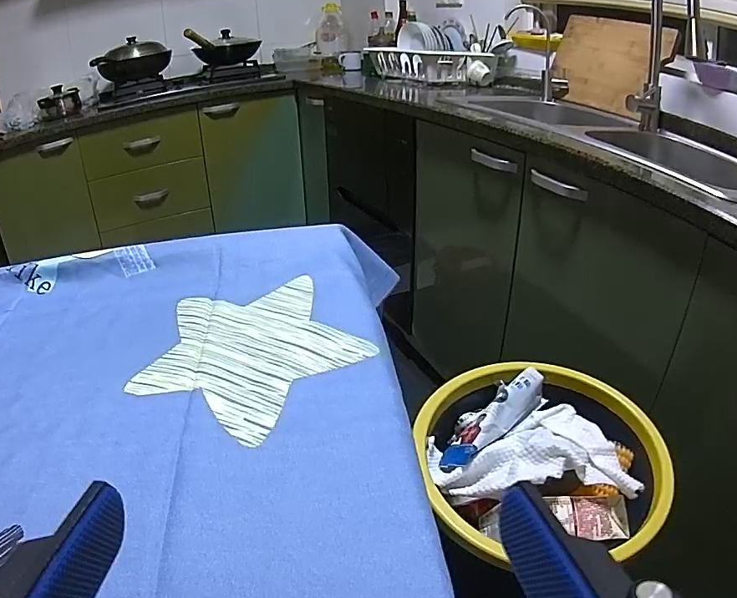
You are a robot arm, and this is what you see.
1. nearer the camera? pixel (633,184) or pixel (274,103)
Pixel (633,184).
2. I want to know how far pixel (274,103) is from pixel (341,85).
About 42 cm.
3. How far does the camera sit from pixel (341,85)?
About 159 cm.
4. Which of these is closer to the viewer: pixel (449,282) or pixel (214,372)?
Pixel (214,372).
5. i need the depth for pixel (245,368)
About 41 cm.
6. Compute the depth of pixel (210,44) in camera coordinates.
About 181 cm.
